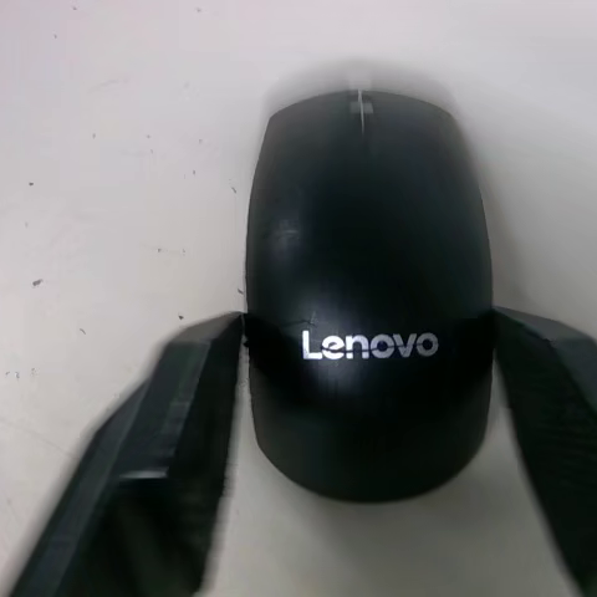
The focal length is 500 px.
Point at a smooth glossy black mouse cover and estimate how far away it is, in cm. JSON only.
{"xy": [370, 279], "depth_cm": 9.9}
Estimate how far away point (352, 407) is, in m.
0.10
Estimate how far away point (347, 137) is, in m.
0.12
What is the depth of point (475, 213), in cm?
11.8
